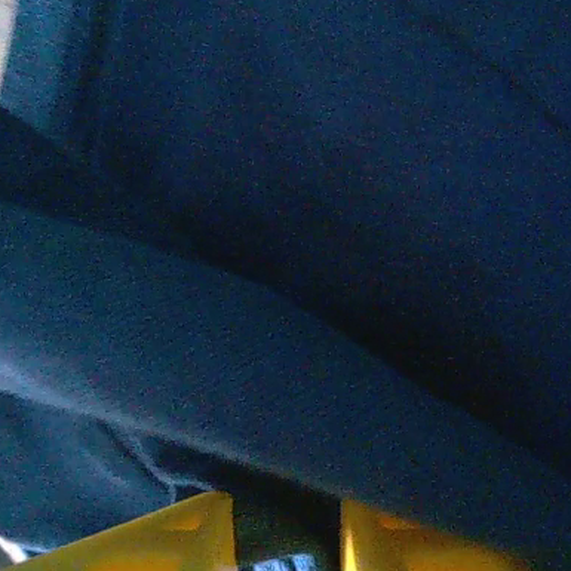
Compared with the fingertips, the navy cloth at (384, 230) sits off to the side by 15 millimetres right.
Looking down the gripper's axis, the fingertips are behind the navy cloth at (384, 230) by 16 millimetres.
